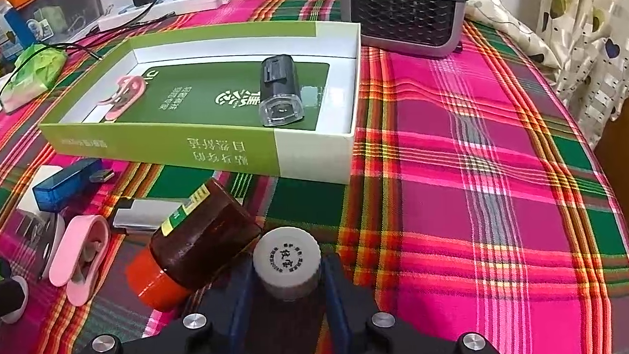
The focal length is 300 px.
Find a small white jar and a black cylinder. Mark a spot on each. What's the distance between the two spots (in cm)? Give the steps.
Small white jar: pixel (287, 260), depth ≈ 11.4 cm
Black cylinder: pixel (279, 92), depth ≈ 18.2 cm
Difference in the image plane ≈ 8.6 cm
Depth difference = 18.2 − 11.4 = 6.8 cm
Distance = √(difference in the image plane² + depth difference²) = √(8.6² + 6.8²) = 11.0 cm
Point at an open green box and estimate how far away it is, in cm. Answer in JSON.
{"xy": [168, 151], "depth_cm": 17.0}
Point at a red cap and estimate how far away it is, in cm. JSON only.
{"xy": [159, 281], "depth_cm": 10.7}
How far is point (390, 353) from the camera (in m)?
0.065
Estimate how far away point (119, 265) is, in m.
0.139
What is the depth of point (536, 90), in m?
0.215
